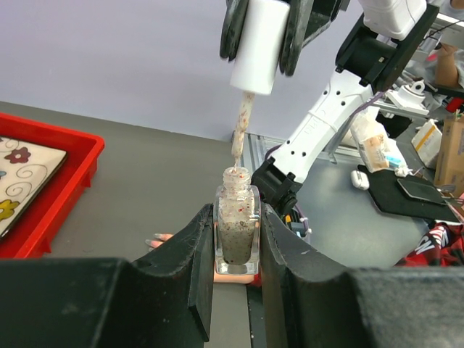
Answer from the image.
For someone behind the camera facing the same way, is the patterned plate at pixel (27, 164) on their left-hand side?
yes

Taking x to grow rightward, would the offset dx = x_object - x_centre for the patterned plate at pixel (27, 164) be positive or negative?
negative

